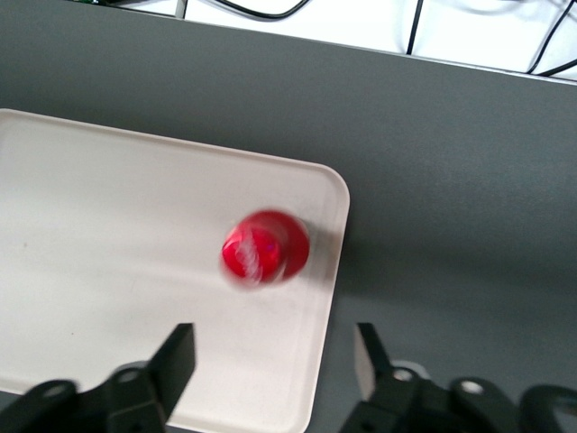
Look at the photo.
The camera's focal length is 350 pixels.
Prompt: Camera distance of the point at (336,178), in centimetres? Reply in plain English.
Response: From the viewpoint of this photo, the point at (336,178) is 33.9 cm away.

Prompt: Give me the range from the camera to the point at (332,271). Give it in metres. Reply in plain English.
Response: The camera sees the point at (332,271) at a depth of 0.337 m.

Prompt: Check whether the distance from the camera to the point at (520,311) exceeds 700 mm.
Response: nope

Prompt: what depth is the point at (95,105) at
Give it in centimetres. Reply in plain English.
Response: Measured from the camera, the point at (95,105) is 35.0 cm away.

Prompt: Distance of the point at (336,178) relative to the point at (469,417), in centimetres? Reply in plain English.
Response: As the crow flies, the point at (469,417) to the point at (336,178) is 26.7 cm.

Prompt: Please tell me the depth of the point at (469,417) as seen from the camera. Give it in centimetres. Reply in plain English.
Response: The distance between the lens and the point at (469,417) is 8.7 cm.

